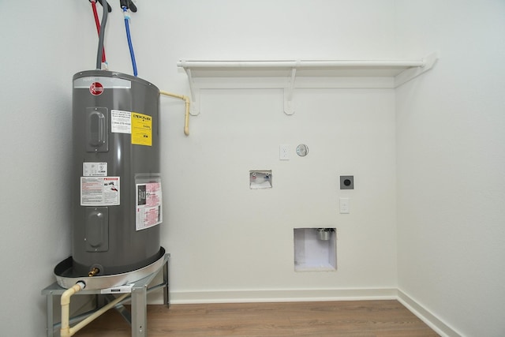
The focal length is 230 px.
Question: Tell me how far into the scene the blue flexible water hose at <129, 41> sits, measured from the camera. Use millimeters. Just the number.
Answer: 1643

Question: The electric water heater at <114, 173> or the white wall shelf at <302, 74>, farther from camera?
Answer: white wall shelf

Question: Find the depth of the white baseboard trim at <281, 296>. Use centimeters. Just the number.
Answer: 175.3

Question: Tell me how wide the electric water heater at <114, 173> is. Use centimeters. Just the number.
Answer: 48.5

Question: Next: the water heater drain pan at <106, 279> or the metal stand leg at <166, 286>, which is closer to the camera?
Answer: water heater drain pan

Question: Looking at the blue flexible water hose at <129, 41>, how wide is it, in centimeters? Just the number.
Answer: 2.4

